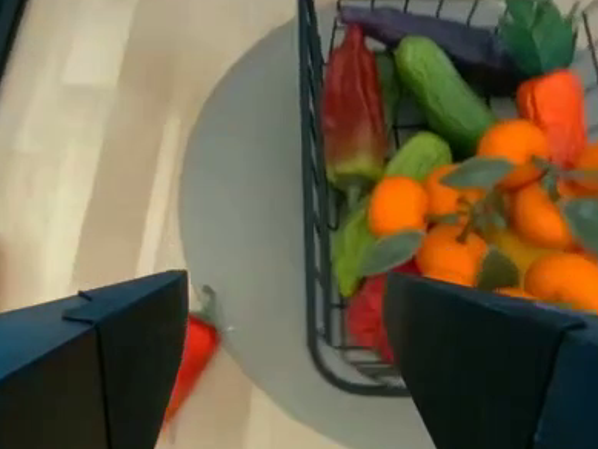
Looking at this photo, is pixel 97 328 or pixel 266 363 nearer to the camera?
pixel 97 328

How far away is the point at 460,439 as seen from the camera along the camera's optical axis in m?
0.088

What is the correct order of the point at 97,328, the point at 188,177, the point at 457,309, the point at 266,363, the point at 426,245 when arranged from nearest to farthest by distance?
the point at 97,328
the point at 457,309
the point at 426,245
the point at 266,363
the point at 188,177

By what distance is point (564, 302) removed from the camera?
285 millimetres

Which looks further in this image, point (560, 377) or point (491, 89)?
point (491, 89)

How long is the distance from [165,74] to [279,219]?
0.526 feet

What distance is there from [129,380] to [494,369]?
0.055 meters

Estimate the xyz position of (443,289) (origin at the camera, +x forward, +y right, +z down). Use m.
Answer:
(0.093, 0.025, 0.012)

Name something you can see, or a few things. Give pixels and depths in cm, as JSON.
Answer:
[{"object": "dark eggplant", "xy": [425, 33], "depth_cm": 37.6}, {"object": "red pepper", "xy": [352, 103], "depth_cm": 33.4}, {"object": "cucumber", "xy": [443, 89], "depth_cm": 36.3}]

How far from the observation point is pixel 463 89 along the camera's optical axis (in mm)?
364

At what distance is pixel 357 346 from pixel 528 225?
12.9 centimetres

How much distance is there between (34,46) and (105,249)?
0.201 metres

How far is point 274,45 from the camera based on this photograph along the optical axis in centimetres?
42.3

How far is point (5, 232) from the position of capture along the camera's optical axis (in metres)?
0.357

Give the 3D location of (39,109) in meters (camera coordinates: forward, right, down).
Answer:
(0.390, -0.217, -0.095)

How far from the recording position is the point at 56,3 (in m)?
0.421

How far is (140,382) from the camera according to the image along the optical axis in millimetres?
78

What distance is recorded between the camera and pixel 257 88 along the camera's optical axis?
1.341 ft
